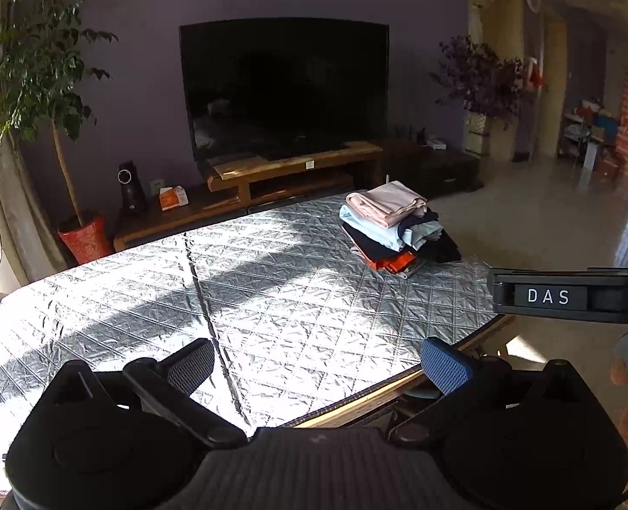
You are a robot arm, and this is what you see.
I want to know how far the spot at column 450, row 10 is from the camera. In meters, please. Leave out the unit.
1.61
I want to know how far the spot at column 486, row 69 is from the camera. In meters, please. Leave out the unit.
1.54
I want to know how far the spot at column 458, row 63 is from the camera. In meters, please. Leave out the unit.
1.75
I want to know how far the spot at column 578, row 208 is from the camera. In meters, please. Leave out the unit.
1.96
I want to know how far the spot at column 401, row 88 is from the camera. In meters, please. Leave out the unit.
1.78
I want to know how far the spot at column 206, row 327 is from the camera. In meters, please. Leave out the unit.
0.57
How far is the spot at column 417, row 131 located from the spot at column 450, row 10 (meters)? Leave out the unit.
1.00
Quick check: how far is the spot at column 458, row 63 from the spot at column 401, row 88 (meters)? Leave out the unit.
0.51
